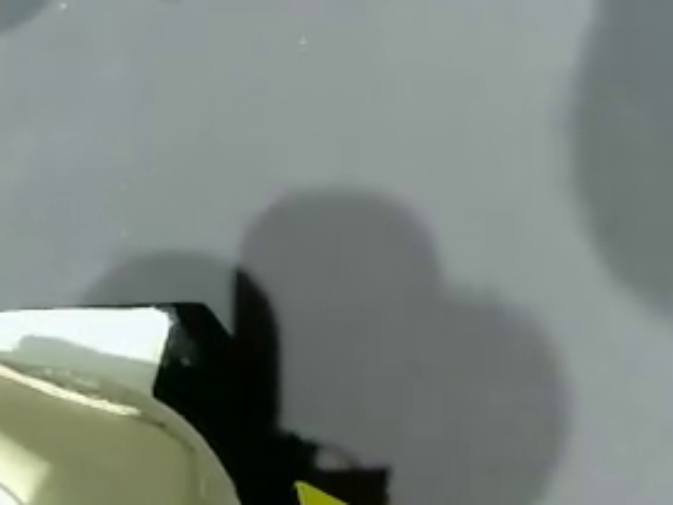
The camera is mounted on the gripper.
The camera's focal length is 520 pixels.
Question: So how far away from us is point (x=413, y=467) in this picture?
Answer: About 17.3 centimetres.

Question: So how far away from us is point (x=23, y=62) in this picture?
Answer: About 16.9 centimetres.

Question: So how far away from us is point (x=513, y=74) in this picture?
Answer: About 19.5 centimetres.

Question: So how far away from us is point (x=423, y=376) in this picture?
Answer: About 17.7 centimetres.

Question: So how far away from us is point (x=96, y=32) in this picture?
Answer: About 17.4 centimetres.

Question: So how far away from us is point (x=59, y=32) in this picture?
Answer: About 17.2 centimetres.

